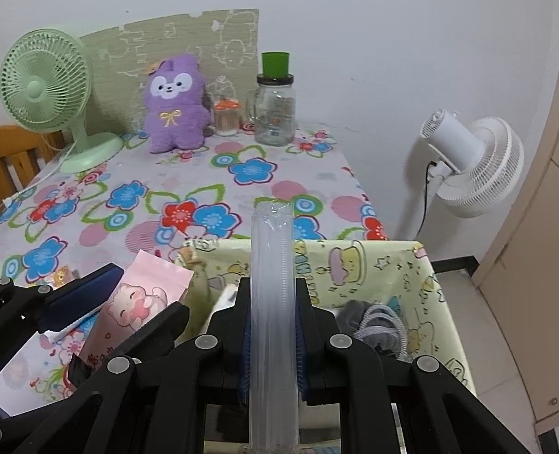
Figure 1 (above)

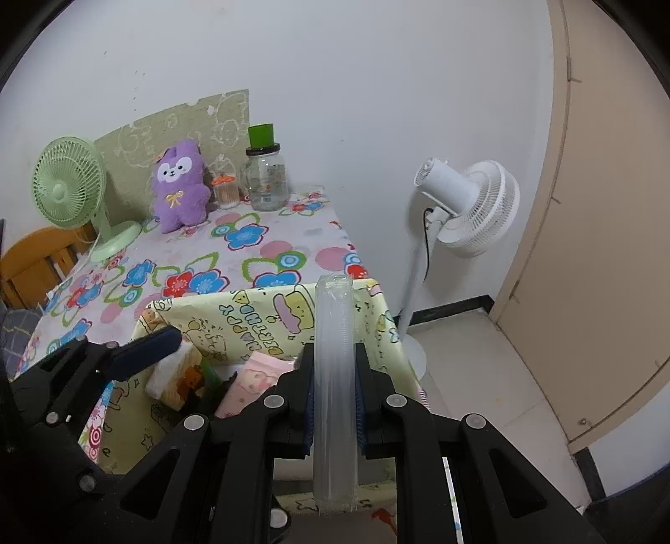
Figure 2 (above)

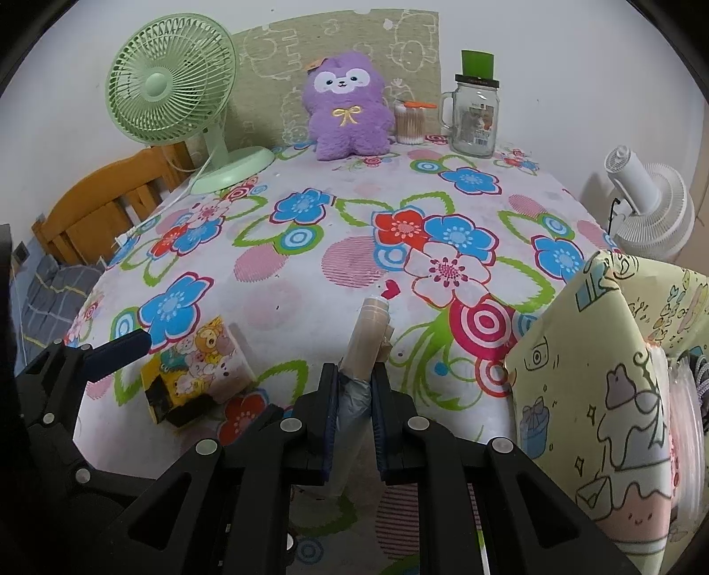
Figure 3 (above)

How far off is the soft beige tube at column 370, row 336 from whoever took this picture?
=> 4.6 inches.
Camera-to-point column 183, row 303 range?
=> 8.4 inches.
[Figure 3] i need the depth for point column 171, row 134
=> 10.9 inches.
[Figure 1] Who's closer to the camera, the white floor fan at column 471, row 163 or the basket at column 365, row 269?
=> The basket.
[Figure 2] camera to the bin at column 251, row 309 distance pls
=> 7.6 inches.
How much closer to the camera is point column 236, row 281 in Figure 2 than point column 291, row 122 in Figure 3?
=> 4.1 inches.
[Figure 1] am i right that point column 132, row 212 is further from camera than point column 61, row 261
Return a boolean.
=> True
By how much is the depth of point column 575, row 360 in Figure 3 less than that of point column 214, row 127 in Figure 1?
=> 21.1 inches.
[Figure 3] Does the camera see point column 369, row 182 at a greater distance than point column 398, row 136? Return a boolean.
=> False
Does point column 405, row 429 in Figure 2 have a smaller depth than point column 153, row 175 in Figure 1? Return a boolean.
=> True
